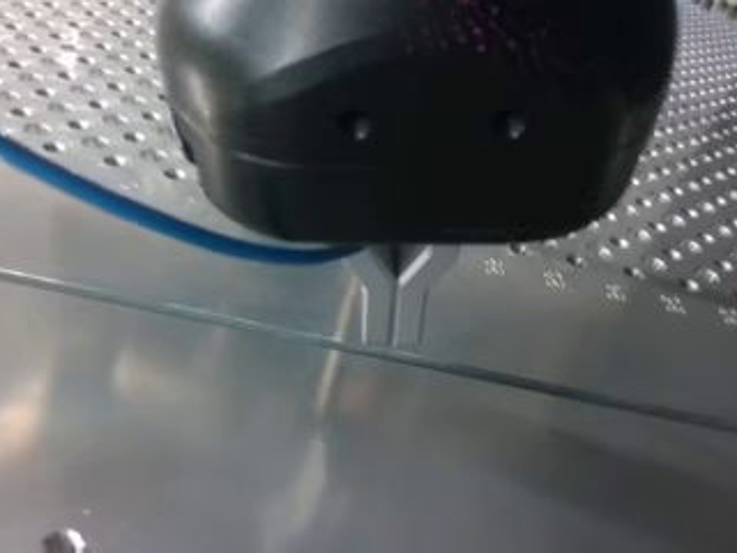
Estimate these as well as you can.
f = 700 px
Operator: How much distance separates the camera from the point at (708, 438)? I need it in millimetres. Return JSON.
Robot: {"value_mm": 181}
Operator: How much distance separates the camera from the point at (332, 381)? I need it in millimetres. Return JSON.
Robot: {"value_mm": 167}
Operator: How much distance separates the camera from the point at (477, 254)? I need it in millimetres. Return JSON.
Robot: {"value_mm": 232}
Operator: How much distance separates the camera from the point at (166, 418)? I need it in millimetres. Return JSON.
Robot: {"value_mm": 147}
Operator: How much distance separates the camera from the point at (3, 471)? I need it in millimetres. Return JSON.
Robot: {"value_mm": 127}
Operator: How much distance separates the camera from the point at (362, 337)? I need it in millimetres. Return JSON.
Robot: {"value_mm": 182}
